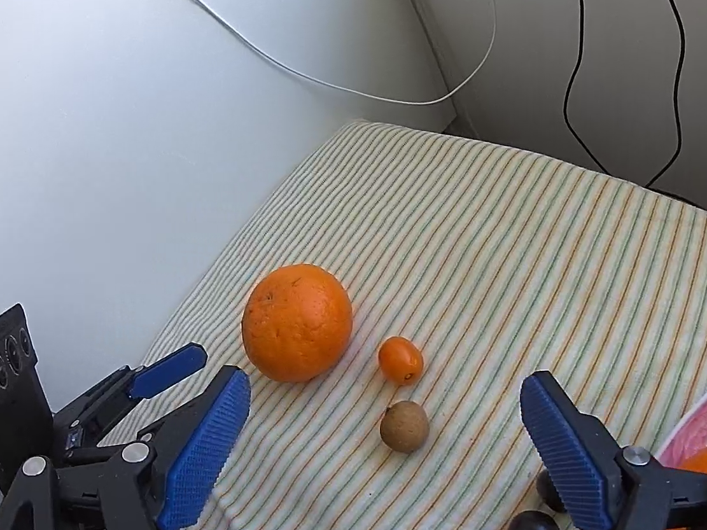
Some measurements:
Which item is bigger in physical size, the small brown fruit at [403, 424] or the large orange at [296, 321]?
the large orange

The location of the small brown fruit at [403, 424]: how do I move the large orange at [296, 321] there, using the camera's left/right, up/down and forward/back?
right 5.6 cm, down 4.7 cm, back 2.8 cm

